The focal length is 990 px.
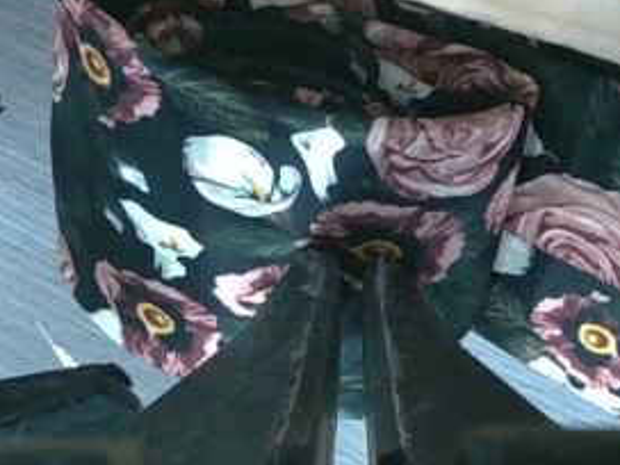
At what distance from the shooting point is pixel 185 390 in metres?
0.09

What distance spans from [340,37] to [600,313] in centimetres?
6.2

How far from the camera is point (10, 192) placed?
25.9cm

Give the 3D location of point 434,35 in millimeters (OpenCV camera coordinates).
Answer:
(19, -30, 147)

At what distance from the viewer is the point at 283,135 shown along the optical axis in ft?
0.43

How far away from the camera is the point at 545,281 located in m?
0.16

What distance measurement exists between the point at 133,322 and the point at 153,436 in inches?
3.46

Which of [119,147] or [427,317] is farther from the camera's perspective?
[119,147]

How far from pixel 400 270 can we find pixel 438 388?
0.04 metres

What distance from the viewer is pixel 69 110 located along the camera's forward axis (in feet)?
0.49

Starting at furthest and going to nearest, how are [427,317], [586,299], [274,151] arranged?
[586,299] > [274,151] > [427,317]

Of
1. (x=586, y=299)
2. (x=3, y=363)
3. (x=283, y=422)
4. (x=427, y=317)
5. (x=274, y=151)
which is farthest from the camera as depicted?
(x=3, y=363)

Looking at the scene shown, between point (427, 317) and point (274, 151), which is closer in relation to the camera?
point (427, 317)

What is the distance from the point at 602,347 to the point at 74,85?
3.73 inches

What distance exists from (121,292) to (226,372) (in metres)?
0.07

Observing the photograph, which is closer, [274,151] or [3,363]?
[274,151]

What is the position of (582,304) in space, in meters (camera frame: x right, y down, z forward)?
(0.045, 0.012, 0.161)

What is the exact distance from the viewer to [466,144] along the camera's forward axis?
0.433 ft

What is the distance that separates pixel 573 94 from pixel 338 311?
4.7 centimetres

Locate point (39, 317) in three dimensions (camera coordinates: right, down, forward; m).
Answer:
(-0.076, 0.024, 0.288)

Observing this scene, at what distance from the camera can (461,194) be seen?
0.452ft

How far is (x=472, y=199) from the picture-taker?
0.458 ft

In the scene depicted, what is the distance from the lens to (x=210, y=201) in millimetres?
142
